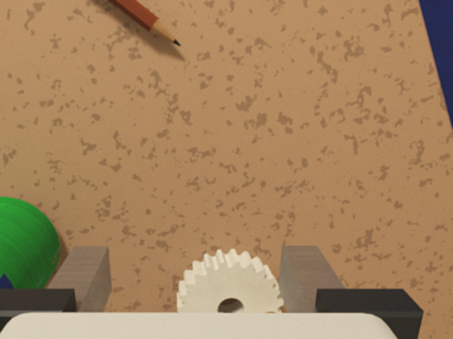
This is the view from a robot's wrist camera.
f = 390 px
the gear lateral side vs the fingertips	Right
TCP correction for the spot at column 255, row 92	2.9 cm to the right / 5.8 cm up
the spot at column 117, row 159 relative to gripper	3.8 cm to the left / 2.6 cm up / 5.9 cm forward
